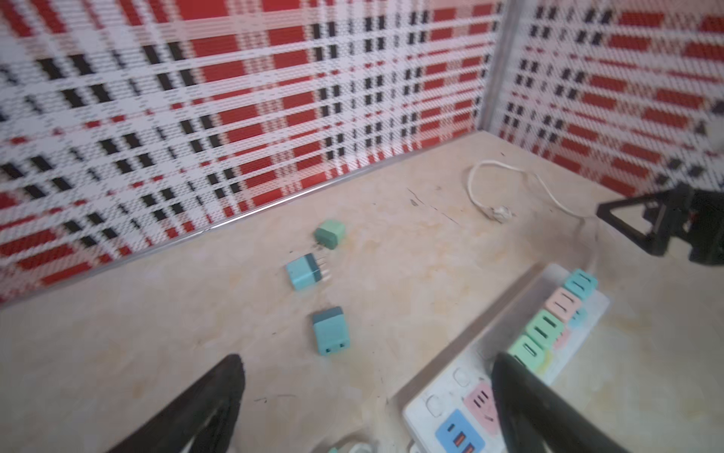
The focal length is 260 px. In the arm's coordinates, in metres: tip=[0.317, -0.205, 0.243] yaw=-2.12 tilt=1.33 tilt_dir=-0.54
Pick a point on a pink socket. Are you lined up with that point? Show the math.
Pink socket: pixel (480, 400)
Going straight down, the gripper lands: below the picture
Error right in the picture ≈ 0.106 m
Error up in the picture ≈ 0.049 m
Picture right, in the arm's axes = (cos(yaw), sin(yaw)) = (cos(-2.12), sin(-2.12)) = (-0.522, -0.853)
Picture up, in the arm's axes = (-sin(yaw), cos(yaw)) = (0.853, -0.522)
Move = error right × picture right + error up × picture up = 0.106 × (-0.522, -0.853) + 0.049 × (0.853, -0.522) = (-0.014, -0.116) m
Target = tip + move = (0.317, -0.205) + (-0.014, -0.116) = (0.303, -0.321) m
Distance to move = √((-0.014)² + (-0.116)²) = 0.117 m
Lined up (within 0.02 m)? 0.117 ≥ 0.02, so no
